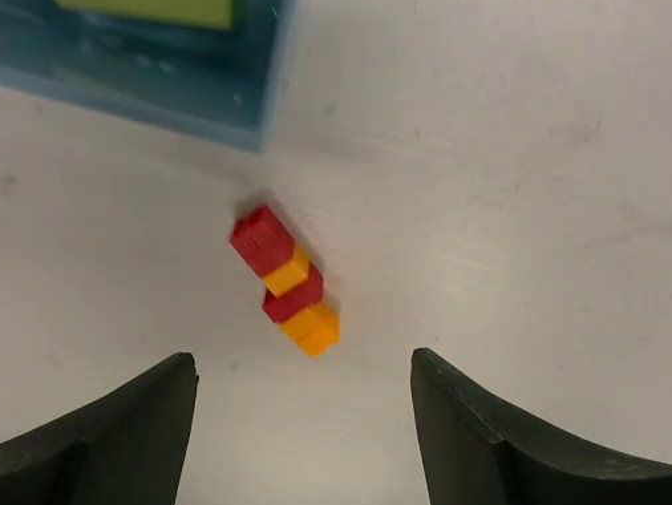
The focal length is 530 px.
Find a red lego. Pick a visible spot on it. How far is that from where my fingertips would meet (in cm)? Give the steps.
Where the fingertips would meet: pixel (302, 362), depth ≈ 14.9 cm
Red lego: pixel (282, 307), depth ≈ 21.2 cm
Forward = object depth − fingertip depth = 21.2 − 14.9 = 6.3 cm
Right of the fingertips ≈ -1.1 cm
Down from the fingertips ≈ -1.4 cm
Distance = √(forward² + right² + down²) = √(6.3² + (-1.1)² + (-1.4)²) = 6.5 cm
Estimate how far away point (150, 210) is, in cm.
20.8
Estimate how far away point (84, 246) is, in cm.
21.6
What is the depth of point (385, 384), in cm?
25.2
